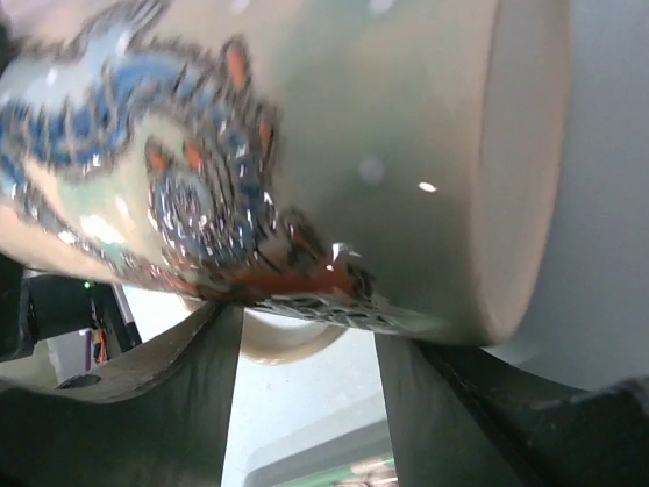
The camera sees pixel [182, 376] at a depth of 0.081 m.
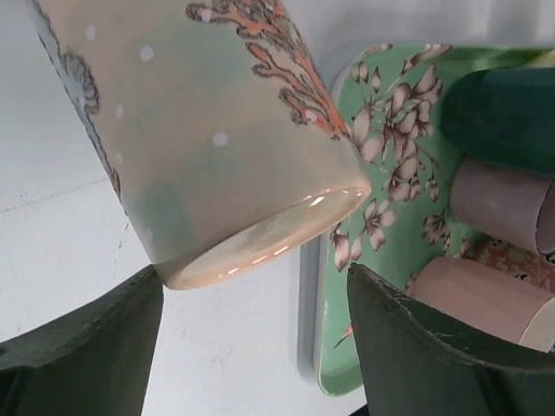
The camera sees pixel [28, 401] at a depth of 0.061 m.
